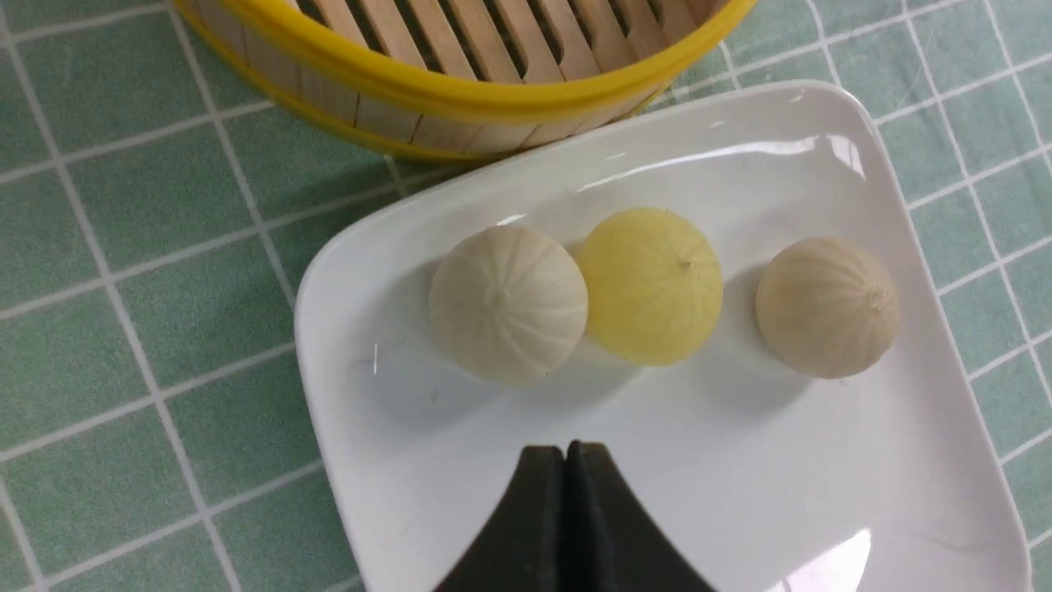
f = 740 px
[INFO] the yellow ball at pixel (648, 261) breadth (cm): 4.6
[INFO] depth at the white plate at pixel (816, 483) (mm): 294
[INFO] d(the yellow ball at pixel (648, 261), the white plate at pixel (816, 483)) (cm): 12.7
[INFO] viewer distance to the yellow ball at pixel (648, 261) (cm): 23.6
